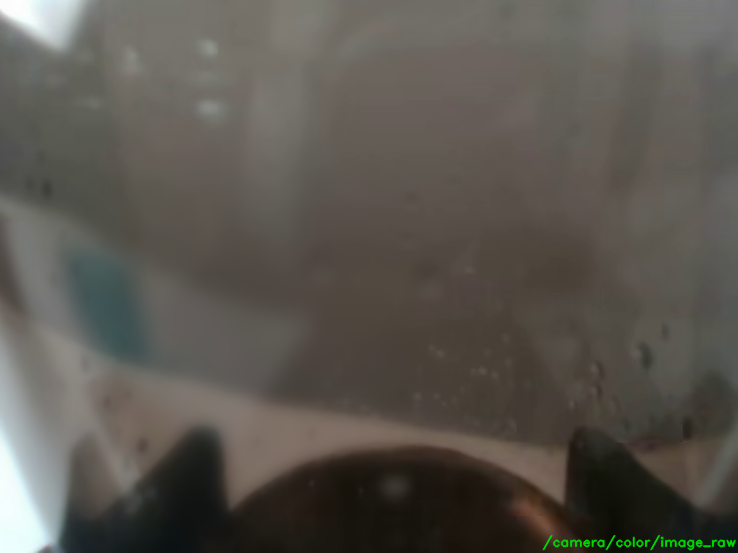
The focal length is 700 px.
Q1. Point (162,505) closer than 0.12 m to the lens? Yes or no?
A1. Yes.

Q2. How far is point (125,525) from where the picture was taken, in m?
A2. 0.088 m.

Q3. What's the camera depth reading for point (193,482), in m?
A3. 0.100 m.

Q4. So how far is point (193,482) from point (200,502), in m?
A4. 0.005 m.

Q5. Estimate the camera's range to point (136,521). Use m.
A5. 0.089 m.

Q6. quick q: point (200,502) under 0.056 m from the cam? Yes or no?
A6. No.

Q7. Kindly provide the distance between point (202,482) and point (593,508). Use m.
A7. 0.058 m.

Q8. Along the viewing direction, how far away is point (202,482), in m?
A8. 0.103 m.

